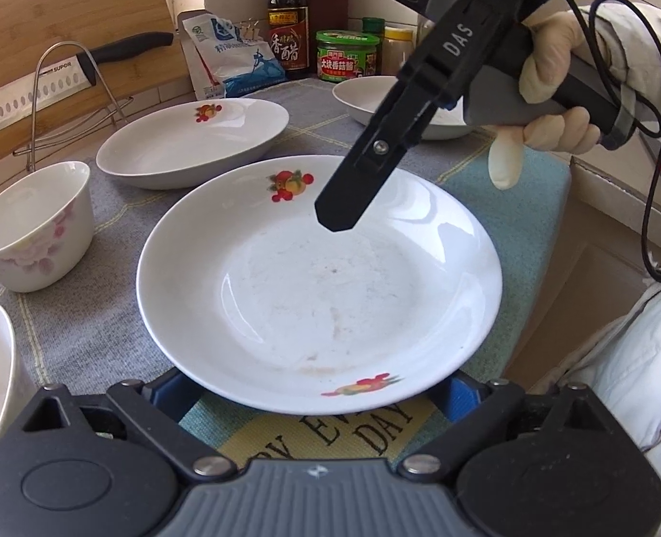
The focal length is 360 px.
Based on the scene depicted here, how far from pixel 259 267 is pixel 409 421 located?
0.381 feet

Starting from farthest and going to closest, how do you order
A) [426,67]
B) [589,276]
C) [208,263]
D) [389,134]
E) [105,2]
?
[589,276], [105,2], [208,263], [389,134], [426,67]

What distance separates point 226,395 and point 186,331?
50 millimetres

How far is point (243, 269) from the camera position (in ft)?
0.655

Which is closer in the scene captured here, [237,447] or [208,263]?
[237,447]

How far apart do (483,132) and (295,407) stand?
1.309ft

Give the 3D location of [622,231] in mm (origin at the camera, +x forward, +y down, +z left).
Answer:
(405, -58, -443)

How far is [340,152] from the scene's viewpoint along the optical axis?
0.326 meters

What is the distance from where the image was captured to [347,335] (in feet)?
0.556

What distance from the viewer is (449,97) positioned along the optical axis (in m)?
0.101

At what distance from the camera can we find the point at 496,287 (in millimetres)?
153

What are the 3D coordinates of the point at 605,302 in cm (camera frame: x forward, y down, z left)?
(49.3, 5.7, -48.8)

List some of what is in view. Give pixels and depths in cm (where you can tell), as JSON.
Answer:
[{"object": "vinegar bottle", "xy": [288, 16], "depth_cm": 46.9}, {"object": "knife", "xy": [29, 93]}, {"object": "salt bag", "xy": [235, 54], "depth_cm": 45.6}]

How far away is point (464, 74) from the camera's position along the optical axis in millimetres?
102

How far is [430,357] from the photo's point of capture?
0.140 meters

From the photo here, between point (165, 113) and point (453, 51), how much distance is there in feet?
1.138

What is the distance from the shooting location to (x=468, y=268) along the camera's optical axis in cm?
18.2

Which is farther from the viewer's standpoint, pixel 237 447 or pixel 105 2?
pixel 105 2
